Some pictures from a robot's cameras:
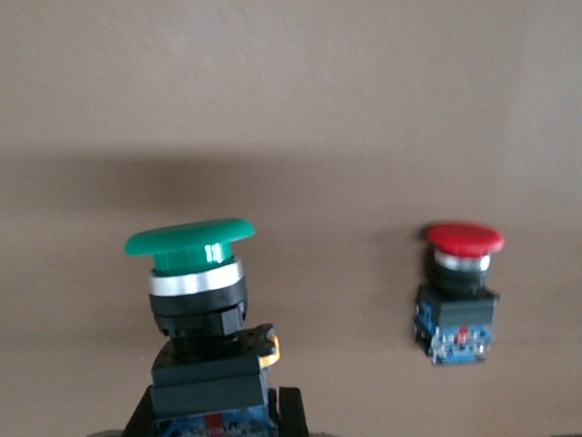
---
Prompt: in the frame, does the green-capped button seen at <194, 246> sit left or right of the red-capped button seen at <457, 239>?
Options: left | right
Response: left

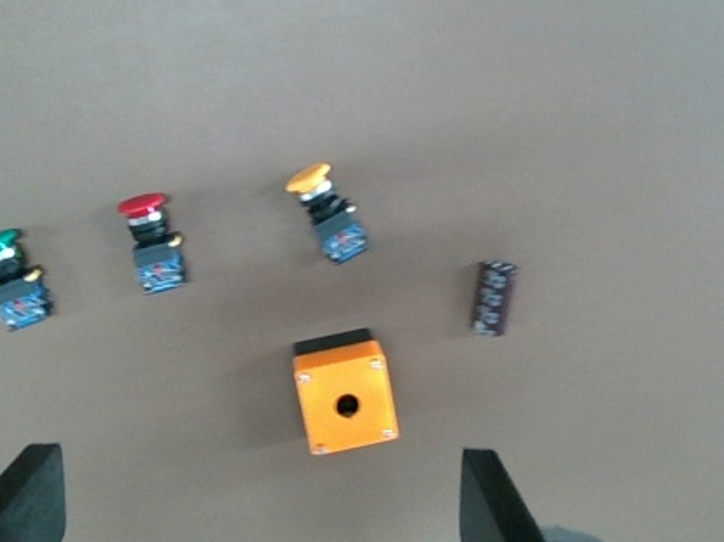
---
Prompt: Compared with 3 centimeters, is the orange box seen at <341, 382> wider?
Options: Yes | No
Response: Yes

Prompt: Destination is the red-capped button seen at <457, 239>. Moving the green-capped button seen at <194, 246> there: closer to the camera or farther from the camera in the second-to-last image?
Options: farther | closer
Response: farther

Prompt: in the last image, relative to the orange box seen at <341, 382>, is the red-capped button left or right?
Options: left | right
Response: left

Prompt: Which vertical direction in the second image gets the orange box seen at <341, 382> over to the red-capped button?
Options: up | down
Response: up

